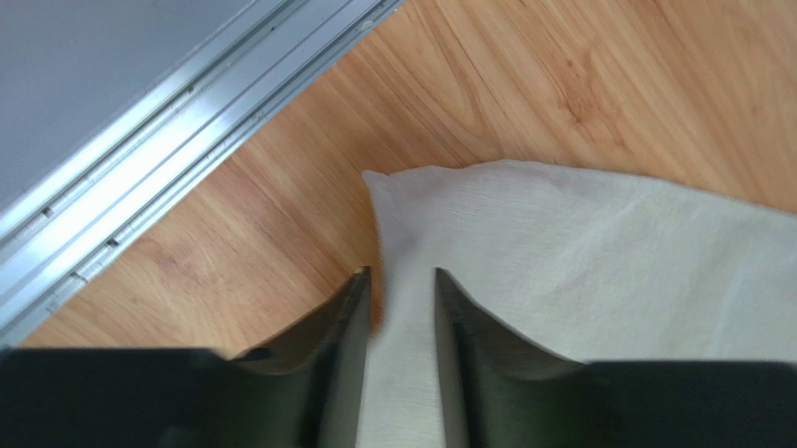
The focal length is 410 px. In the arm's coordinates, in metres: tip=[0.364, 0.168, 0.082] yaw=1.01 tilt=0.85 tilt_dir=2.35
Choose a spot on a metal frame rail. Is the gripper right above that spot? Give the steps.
Metal frame rail: pixel (169, 121)
Spot straight below the gripper: (370, 256)
Gap right in the picture ~ -0.107 m
Gap up in the picture ~ 0.072 m
Picture right, in the arm's axes = (cos(yaw), sin(yaw)) = (cos(1.01), sin(1.01)) = (0.532, 0.847)
Picture up, in the arm's axes = (-sin(yaw), cos(yaw)) = (-0.847, 0.532)
Move = gap right * picture right + gap up * picture up = -0.107 * (0.532, 0.847) + 0.072 * (-0.847, 0.532) = (-0.118, -0.052) m
Target = tip + move = (0.364, 0.168) + (-0.118, -0.052) = (0.246, 0.116) m
Length of the move = sqrt((-0.118)**2 + (-0.052)**2) = 0.129 m
Lined up (within 0.02 m)? 0.129 >= 0.02, so no
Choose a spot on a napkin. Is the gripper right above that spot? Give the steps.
Napkin: pixel (580, 242)
Spot straight below the gripper: (370, 256)
Gap right in the picture ~ 0.130 m
Gap up in the picture ~ 0.005 m
Picture right, in the arm's axes = (cos(yaw), sin(yaw)) = (cos(1.01), sin(1.01)) = (0.532, 0.847)
Picture up, in the arm's axes = (-sin(yaw), cos(yaw)) = (-0.847, 0.532)
Move = gap right * picture right + gap up * picture up = 0.130 * (0.532, 0.847) + 0.005 * (-0.847, 0.532) = (0.065, 0.113) m
Target = tip + move = (0.364, 0.168) + (0.065, 0.113) = (0.429, 0.281) m
Length of the move = sqrt(0.065**2 + 0.113**2) = 0.130 m
Lined up (within 0.02 m)? 0.130 >= 0.02, so no
